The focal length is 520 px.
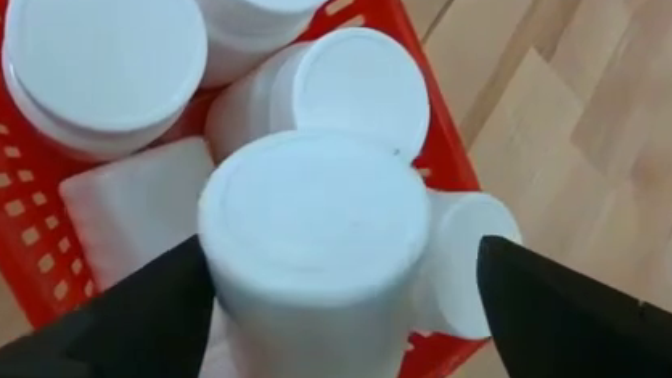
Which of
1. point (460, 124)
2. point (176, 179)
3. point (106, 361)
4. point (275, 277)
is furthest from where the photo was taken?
point (460, 124)

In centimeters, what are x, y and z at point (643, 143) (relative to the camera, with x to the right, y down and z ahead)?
(16.7, -2.5, 29.2)

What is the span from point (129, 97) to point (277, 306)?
48mm

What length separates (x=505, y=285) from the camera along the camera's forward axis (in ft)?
0.317

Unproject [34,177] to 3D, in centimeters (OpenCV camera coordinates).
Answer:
(-7.6, -0.3, 12.7)

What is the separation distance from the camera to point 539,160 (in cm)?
25.5

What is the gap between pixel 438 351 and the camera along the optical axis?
148 mm

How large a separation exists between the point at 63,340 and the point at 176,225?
0.222 feet

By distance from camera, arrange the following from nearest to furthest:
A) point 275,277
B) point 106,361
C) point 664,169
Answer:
point 106,361 → point 275,277 → point 664,169

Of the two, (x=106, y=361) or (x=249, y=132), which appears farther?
(x=249, y=132)

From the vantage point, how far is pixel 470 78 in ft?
0.771

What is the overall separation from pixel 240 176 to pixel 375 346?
0.040 meters

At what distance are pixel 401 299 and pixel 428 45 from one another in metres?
0.158

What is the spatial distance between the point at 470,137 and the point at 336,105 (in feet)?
0.430

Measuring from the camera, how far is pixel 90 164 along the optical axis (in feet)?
0.430

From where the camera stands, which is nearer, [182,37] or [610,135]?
[182,37]

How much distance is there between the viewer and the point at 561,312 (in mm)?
81

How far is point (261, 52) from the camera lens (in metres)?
0.129

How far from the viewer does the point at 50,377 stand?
49 millimetres

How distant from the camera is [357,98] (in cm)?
12.0

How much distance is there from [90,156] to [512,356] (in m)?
0.099

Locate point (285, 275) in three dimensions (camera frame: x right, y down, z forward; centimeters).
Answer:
(-0.8, 1.4, 8.4)

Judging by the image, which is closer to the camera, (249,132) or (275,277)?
(275,277)
